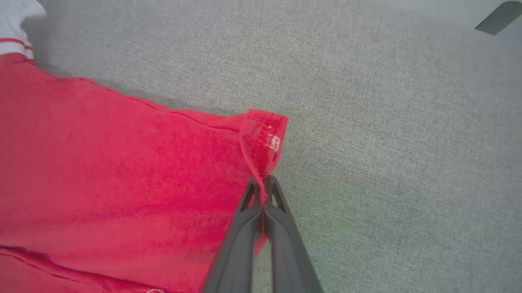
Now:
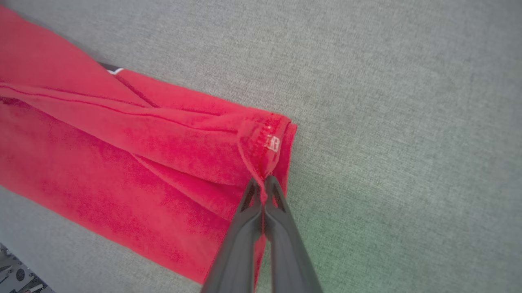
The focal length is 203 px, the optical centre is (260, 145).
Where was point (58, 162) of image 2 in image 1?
out of view
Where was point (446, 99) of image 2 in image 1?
[375, 262]
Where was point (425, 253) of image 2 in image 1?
out of view
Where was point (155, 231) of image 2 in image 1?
out of view
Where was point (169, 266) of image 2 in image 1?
out of view
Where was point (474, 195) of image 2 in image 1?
out of view
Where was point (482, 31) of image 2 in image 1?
[415, 183]
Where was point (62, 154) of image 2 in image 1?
out of view
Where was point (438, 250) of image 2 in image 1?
out of view
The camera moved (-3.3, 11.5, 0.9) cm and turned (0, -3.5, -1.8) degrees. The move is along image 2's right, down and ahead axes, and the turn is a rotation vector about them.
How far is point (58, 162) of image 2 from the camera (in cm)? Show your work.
In image 1: out of view, so can't triangulate
Estimated depth ≈ 15.1 cm
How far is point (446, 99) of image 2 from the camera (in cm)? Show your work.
In image 1: (375, 262)
Lens distortion: too large to triangulate
Estimated depth ≈ 12.7 cm
